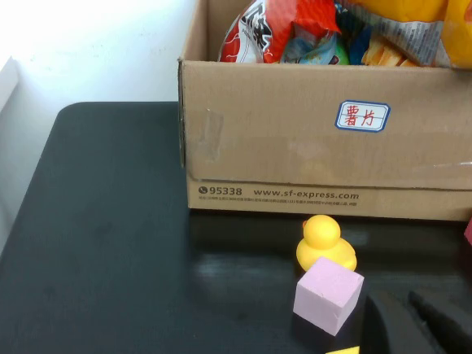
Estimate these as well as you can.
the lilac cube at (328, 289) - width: 0.05m
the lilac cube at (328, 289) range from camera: 0.37m
